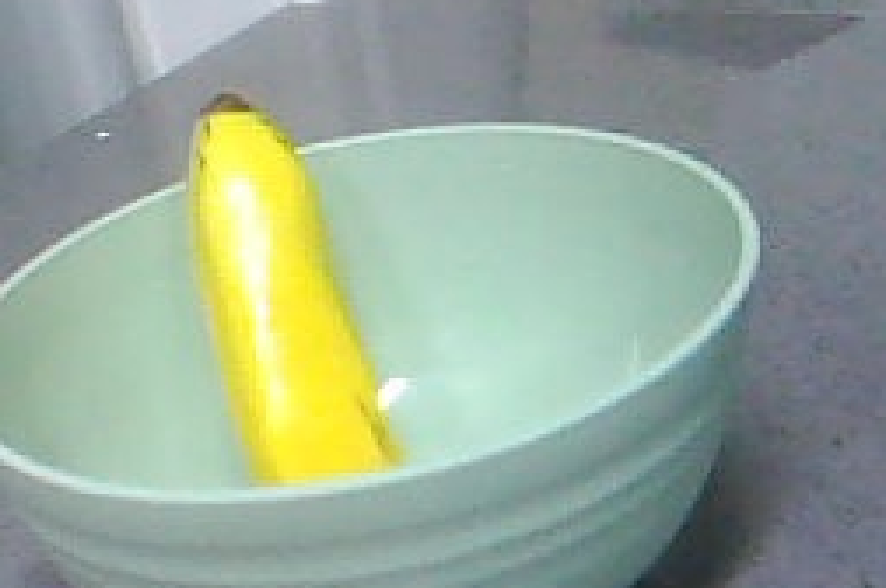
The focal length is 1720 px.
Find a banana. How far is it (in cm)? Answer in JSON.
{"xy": [295, 369], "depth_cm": 45.1}
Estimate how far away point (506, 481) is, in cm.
33.7
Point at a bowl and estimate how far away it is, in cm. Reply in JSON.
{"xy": [544, 281], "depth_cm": 48.2}
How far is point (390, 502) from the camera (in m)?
0.332
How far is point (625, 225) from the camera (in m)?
0.460
